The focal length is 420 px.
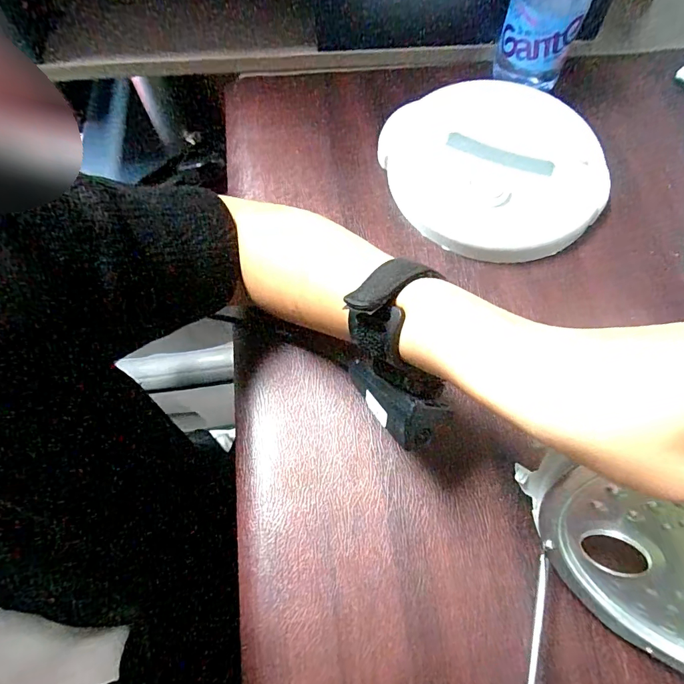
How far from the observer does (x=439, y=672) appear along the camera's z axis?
252 mm

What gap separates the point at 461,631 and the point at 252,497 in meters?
0.17

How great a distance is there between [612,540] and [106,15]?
67.0 centimetres

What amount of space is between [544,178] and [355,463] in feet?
1.01

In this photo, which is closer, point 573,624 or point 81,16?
point 573,624

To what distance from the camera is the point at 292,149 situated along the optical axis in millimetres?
627

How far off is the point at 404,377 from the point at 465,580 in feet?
0.53

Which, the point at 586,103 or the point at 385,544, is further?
the point at 586,103

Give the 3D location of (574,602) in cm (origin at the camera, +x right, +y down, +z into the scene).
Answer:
(15.5, 17.5, 25.7)

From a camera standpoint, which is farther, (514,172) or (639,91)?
(639,91)

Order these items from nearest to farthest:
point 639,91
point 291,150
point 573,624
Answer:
point 573,624 → point 639,91 → point 291,150

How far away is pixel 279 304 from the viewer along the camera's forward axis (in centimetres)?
28.0

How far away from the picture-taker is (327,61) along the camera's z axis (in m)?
0.49

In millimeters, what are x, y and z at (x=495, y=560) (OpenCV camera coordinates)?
(108, 155, 279)

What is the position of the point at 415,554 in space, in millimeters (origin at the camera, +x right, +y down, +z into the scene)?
(52, 150, 284)

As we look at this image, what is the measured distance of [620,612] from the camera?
237 mm

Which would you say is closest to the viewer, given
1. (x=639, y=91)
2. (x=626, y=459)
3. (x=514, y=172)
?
(x=626, y=459)

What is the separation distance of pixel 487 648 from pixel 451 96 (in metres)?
0.47

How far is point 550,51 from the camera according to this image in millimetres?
415

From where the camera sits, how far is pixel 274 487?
0.31 meters

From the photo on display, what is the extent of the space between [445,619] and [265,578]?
12.4 centimetres

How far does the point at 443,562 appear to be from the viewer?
11.06 inches

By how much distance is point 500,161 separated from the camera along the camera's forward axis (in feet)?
1.30
